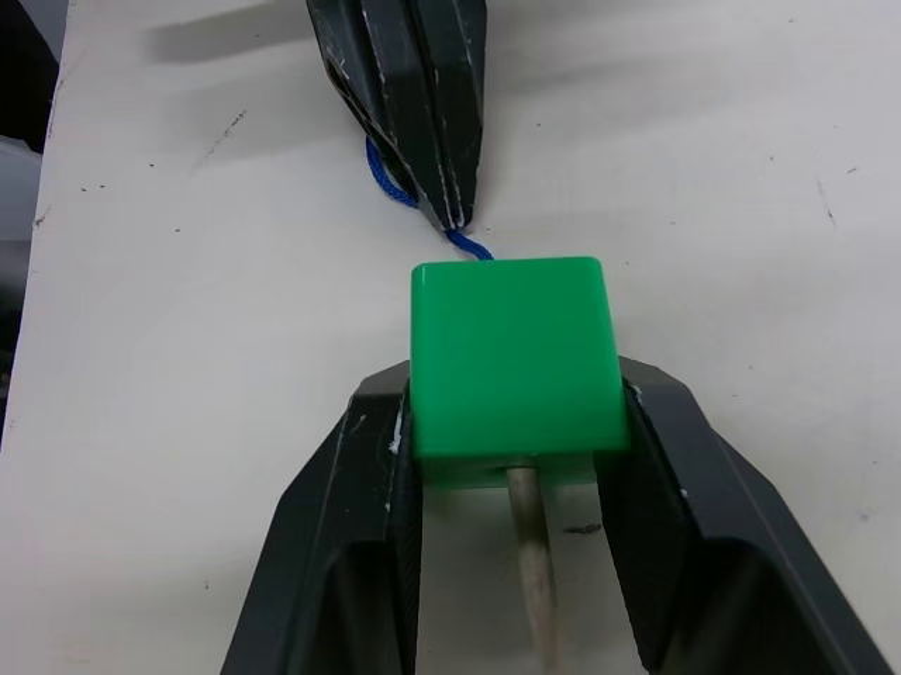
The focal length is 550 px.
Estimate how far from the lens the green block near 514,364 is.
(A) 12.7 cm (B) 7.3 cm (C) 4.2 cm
(B)

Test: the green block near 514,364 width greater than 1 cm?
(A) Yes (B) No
(A)

